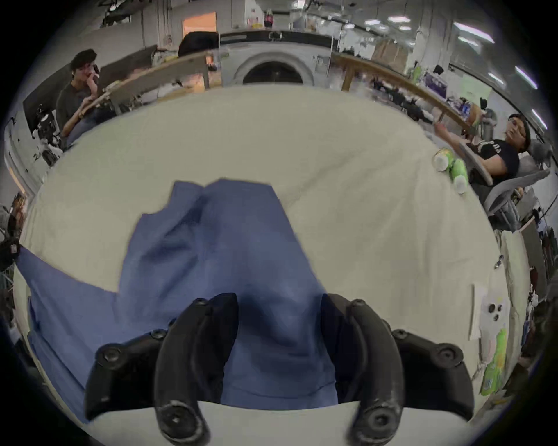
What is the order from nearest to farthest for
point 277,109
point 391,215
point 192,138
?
point 391,215 < point 192,138 < point 277,109

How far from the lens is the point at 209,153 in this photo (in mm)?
168

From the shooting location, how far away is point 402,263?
4.57 inches

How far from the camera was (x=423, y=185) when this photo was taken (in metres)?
0.173

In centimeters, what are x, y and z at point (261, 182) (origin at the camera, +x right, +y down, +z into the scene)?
(-1.6, -3.7, 14.8)

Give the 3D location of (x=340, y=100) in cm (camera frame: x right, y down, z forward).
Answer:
(14.8, -29.4, 30.8)

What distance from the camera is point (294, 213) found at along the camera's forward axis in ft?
0.436

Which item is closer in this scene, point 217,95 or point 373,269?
point 373,269

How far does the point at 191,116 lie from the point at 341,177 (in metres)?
0.269

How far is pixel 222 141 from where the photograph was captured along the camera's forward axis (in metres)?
0.180

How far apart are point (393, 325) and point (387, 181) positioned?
15.4 centimetres

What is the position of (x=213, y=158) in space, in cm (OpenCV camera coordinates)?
(-7.2, -7.0, 16.3)

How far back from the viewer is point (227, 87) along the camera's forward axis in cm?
32.2

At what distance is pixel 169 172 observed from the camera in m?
0.152

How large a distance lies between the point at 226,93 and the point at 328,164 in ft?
1.035

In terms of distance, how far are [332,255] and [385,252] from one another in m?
0.051

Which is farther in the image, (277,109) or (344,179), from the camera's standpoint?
(277,109)

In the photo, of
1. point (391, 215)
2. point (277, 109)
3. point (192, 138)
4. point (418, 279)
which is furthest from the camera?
point (277, 109)

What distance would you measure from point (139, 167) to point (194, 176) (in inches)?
3.97

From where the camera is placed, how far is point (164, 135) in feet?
0.635

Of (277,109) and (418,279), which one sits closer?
(418,279)

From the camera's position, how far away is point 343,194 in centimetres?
14.8

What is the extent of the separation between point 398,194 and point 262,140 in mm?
173
